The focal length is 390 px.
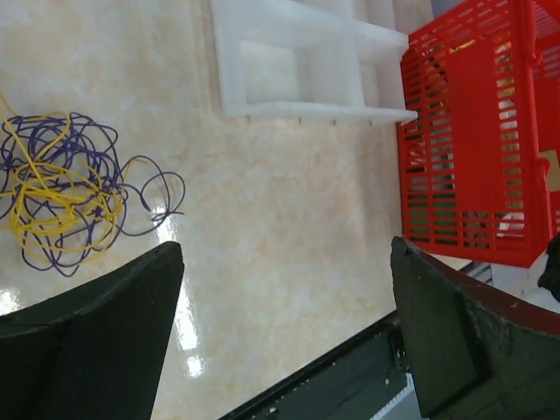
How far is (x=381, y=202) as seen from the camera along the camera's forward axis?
672 millimetres

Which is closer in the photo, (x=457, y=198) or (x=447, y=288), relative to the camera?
(x=447, y=288)

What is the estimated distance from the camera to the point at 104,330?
0.286 feet

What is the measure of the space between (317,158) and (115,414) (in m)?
0.514

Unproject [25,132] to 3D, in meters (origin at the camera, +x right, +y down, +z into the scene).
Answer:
(-0.228, -0.070, 0.349)

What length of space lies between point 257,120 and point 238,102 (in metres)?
0.069

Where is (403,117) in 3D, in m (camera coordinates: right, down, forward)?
(0.189, -0.142, 0.595)

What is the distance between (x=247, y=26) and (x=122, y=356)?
449 mm

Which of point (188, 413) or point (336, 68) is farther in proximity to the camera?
point (336, 68)

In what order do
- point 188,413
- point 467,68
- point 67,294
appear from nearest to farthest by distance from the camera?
point 67,294, point 188,413, point 467,68

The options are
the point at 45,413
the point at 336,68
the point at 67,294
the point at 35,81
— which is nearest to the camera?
the point at 45,413

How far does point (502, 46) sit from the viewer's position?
54.3 cm

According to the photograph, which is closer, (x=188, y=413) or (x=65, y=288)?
(x=65, y=288)

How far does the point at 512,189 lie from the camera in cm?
53.8

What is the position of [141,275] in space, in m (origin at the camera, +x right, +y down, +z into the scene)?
(-0.038, 0.018, 0.108)

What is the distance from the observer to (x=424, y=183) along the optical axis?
66.4cm

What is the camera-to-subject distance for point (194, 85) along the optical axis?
1.505 ft

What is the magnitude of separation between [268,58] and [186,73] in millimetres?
127

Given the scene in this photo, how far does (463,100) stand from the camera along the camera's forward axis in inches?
23.44

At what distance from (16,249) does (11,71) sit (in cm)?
15.8

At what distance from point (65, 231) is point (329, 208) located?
1.170ft

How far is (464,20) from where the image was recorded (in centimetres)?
59.0

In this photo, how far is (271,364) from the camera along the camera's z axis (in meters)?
0.509
